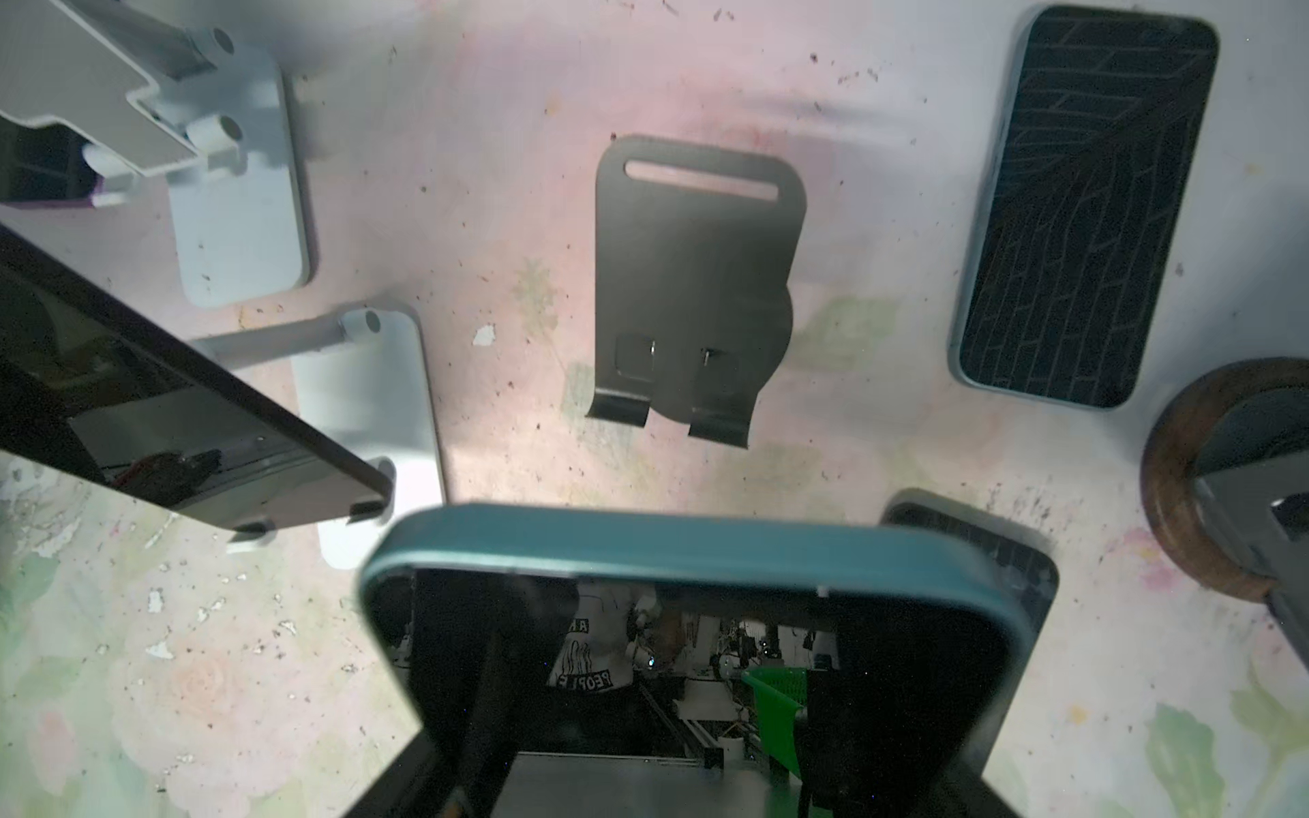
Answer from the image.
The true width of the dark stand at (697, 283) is 59 mm.
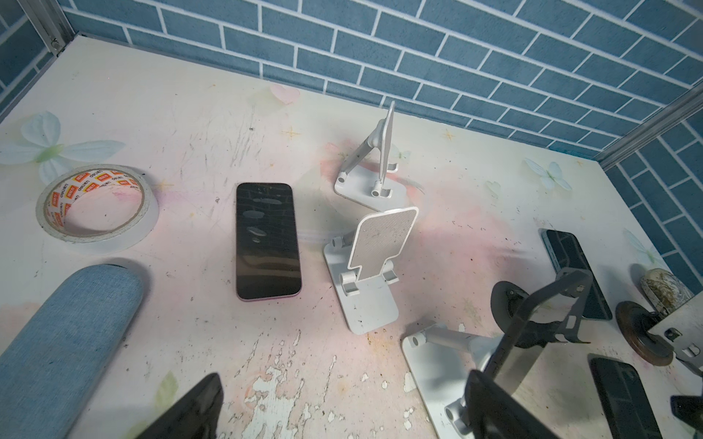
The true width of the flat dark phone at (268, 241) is 72 mm.
